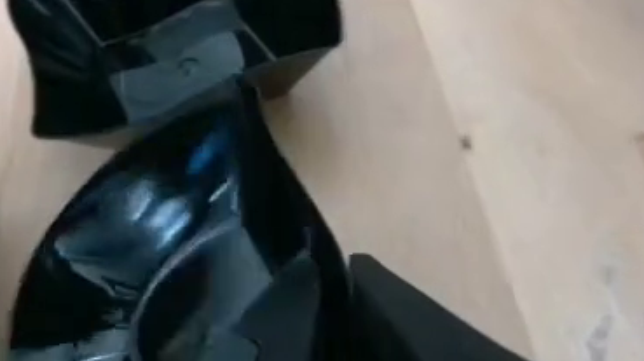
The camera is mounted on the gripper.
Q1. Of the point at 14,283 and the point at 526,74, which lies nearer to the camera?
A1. point at 14,283

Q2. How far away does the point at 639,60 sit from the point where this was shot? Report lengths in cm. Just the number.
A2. 17.8

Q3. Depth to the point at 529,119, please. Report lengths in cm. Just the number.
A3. 16.9

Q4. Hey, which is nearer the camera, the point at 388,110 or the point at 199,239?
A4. point at 199,239

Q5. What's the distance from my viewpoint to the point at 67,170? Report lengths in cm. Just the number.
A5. 16.8

